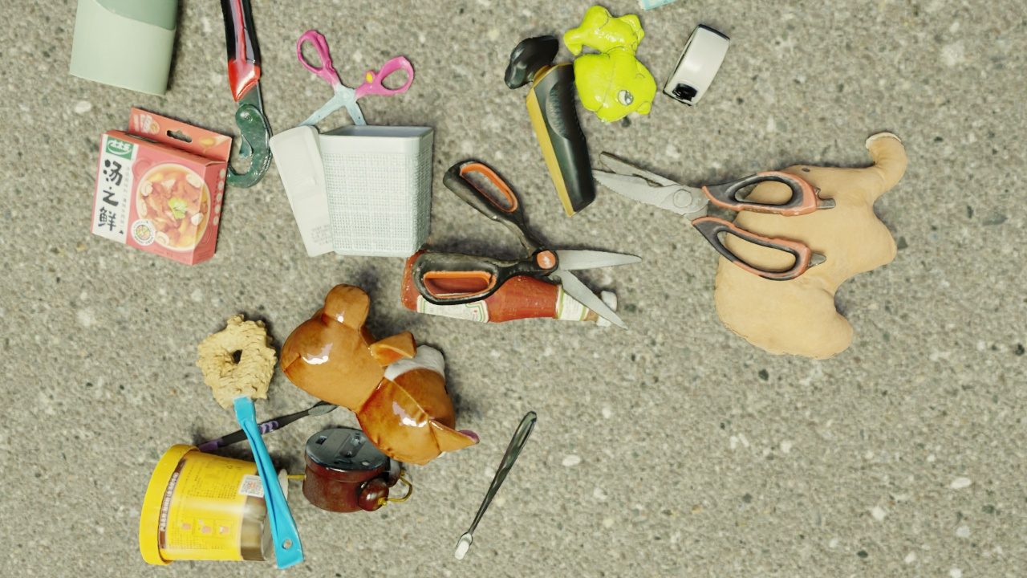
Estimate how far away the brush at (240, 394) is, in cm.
72.5
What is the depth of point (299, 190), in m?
0.717
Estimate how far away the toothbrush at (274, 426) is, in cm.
78.5
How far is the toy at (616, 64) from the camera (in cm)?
68.0
